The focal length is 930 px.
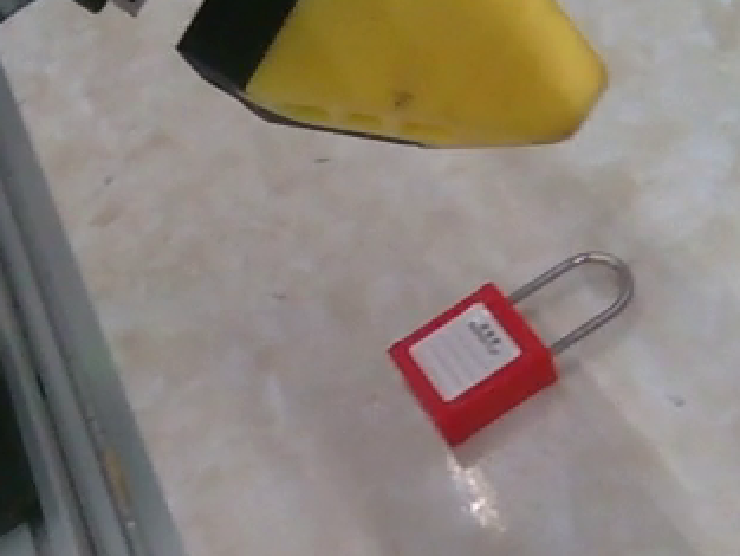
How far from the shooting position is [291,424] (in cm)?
35.0

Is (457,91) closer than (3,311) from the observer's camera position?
Yes

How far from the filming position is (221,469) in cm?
34.8

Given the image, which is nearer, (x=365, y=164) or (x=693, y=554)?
(x=693, y=554)

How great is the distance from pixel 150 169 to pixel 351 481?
0.677ft

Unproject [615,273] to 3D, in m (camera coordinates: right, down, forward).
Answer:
(0.088, -0.001, 0.345)

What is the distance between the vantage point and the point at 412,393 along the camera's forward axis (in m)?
0.342

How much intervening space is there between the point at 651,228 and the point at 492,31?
20.4 centimetres

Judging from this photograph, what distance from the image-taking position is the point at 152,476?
35.9 centimetres

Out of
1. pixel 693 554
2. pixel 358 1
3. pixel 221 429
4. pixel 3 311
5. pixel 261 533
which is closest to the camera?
pixel 358 1

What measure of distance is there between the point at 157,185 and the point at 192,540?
7.30 inches

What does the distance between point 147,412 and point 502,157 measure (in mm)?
179

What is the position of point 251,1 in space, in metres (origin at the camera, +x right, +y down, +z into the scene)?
(-0.020, -0.046, 0.163)

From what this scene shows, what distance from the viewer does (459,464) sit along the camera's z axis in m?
0.320

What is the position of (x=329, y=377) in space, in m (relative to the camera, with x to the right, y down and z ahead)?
(-0.016, 0.039, 0.357)

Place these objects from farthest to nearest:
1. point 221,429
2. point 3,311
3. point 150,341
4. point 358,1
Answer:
point 3,311 → point 150,341 → point 221,429 → point 358,1

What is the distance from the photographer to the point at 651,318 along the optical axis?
0.330m

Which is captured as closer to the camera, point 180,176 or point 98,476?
point 98,476

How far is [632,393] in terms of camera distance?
1.037ft

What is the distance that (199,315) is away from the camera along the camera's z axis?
1.298 feet

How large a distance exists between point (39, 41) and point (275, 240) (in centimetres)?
24.6

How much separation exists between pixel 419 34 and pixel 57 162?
362mm

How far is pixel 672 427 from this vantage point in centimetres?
30.5
